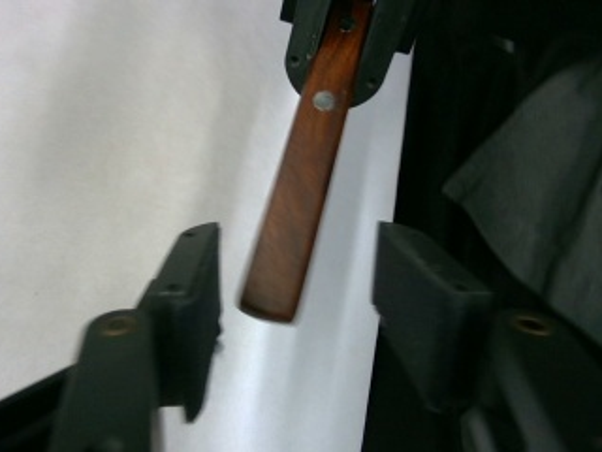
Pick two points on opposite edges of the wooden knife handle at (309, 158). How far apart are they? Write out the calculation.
Physical size ~ 1.4 cm
Endpoints: (284, 152), (333, 165)
Size in the image = sqrt((333 - 284)**2 + (165 - 152)**2) = 51 px
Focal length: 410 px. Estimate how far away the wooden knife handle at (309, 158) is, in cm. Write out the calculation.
Depth = focal length * physical size / size in the image = 410 * 1.4 / 51 = 11.3 cm
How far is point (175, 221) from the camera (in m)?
0.174
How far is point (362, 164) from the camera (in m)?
0.178
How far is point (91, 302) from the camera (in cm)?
17.0
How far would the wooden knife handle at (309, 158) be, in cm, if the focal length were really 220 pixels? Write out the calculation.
Depth = focal length * physical size / size in the image = 220 * 1.4 / 51 = 6.0 cm
